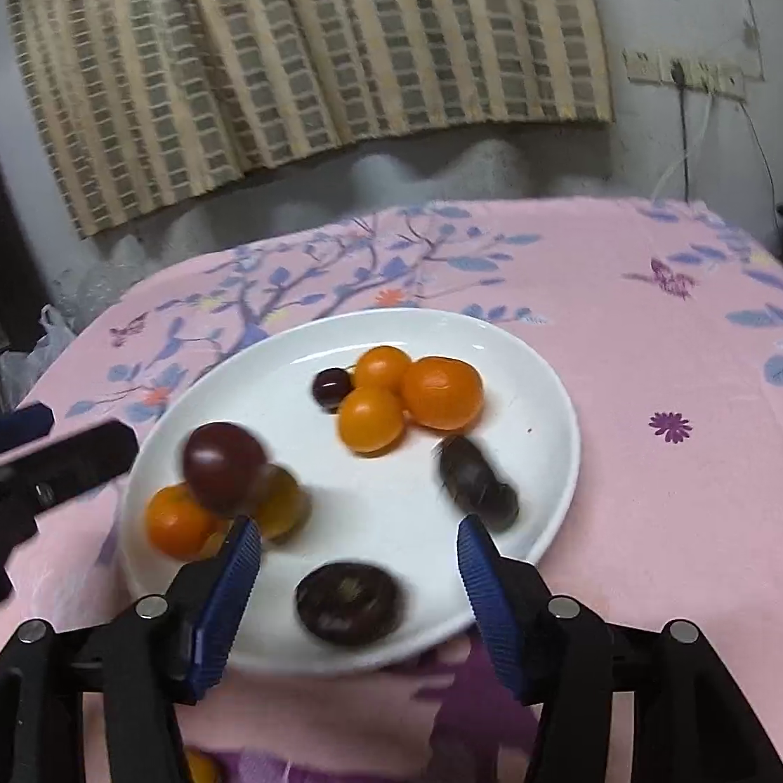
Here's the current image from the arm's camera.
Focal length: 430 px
What would you say the width of the orange-yellow fruit at <441, 390> is (centimeters)?
Answer: 4.4 cm
Which is farther from the spot the photo was taken from, the white plate or the wrinkled dark purple fruit at <347, 603>?
Answer: the white plate
